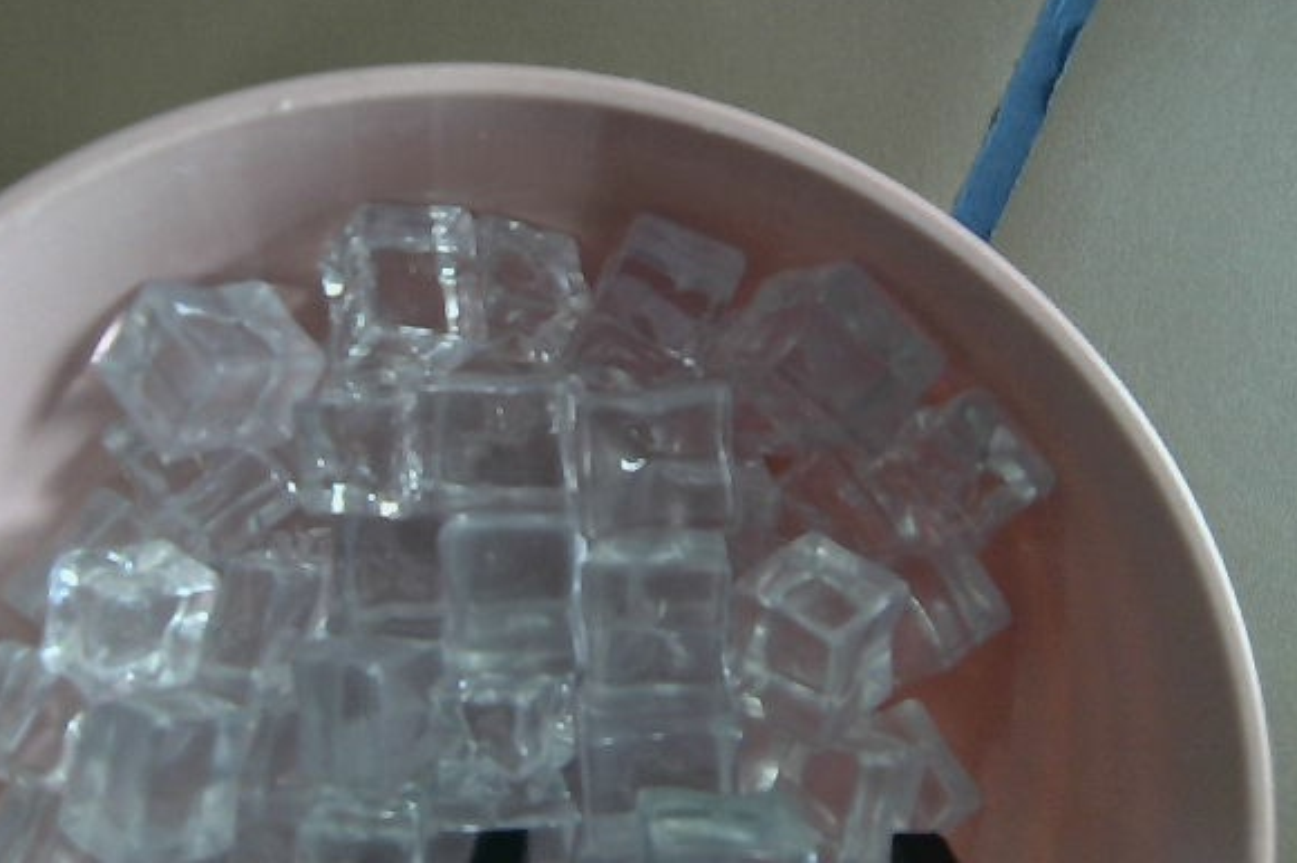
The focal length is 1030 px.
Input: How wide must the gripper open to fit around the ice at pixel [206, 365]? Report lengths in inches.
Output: Close to 1.1 in.
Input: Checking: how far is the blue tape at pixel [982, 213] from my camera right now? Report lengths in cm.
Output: It's 22.4 cm away.
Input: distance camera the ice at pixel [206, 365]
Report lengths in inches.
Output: Depth: 6.2 in.
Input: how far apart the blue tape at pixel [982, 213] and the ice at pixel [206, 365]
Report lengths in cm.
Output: ~15.9 cm
